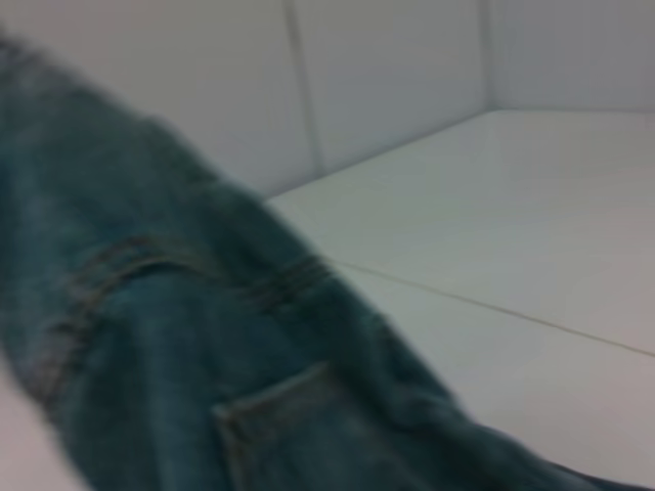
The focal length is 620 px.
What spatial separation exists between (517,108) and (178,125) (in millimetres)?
610

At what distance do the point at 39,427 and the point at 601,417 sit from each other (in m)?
0.34

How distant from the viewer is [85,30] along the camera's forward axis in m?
0.62

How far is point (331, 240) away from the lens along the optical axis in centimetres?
63.8

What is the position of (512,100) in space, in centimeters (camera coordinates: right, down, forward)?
(30.3, -25.0, 106.1)

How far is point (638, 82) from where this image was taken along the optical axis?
897mm

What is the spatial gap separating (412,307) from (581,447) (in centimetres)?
18.4

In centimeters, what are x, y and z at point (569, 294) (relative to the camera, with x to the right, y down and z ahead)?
(17.3, 3.4, 45.9)

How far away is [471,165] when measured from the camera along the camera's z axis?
0.82 metres

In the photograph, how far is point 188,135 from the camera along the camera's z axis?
2.361 feet

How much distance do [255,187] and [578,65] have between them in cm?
53.8

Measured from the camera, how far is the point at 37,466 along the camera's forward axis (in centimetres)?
35.9

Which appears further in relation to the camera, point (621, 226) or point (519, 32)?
point (519, 32)

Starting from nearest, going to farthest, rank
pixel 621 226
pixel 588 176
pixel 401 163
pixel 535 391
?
pixel 535 391 < pixel 621 226 < pixel 588 176 < pixel 401 163

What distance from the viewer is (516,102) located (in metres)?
1.05

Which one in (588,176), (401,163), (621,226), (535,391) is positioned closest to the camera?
(535,391)

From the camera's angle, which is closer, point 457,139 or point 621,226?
point 621,226

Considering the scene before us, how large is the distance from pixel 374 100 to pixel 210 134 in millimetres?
270

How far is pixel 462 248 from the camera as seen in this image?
57.0cm

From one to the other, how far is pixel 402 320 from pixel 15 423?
26.9 centimetres

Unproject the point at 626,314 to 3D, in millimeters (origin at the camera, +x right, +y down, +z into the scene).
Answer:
(197, 45, 420)

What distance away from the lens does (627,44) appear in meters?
0.89

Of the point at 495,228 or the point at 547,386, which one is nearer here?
the point at 547,386
